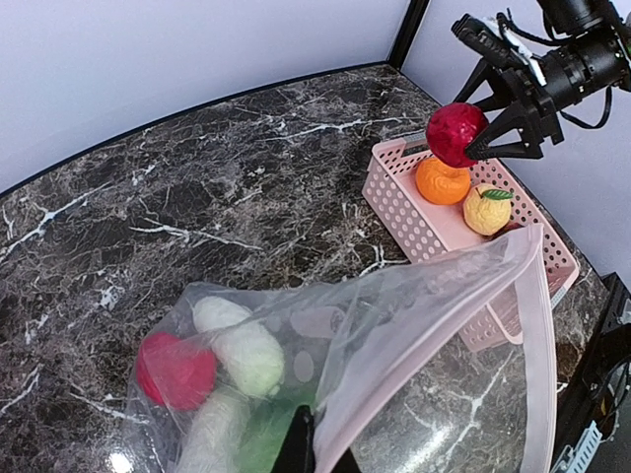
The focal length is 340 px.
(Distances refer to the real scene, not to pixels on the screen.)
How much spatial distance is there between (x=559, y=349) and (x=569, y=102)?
0.363m

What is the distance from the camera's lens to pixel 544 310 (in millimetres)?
115

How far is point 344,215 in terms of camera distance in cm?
45.2

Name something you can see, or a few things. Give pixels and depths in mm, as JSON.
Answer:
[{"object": "pinkish zipper", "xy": [537, 345], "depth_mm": 118}]

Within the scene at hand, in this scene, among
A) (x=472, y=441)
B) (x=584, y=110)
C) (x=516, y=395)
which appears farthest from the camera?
(x=584, y=110)

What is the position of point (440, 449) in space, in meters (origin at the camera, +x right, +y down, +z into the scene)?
(0.149, 0.237, 0.307)

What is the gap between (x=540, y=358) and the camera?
118mm

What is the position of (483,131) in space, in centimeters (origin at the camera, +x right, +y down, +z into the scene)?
(16.9, -10.2, 28.4)

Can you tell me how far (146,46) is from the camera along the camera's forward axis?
0.400 metres

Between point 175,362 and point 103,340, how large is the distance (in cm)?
11.4

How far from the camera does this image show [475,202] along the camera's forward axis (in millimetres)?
440

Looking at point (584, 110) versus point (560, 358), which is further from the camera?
point (584, 110)

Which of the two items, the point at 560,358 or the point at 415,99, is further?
the point at 415,99

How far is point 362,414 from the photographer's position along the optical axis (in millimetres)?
74

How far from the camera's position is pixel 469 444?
0.313m

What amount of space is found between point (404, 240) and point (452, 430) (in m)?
0.243

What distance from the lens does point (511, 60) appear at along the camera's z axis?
0.239m

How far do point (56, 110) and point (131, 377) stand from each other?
0.386 meters
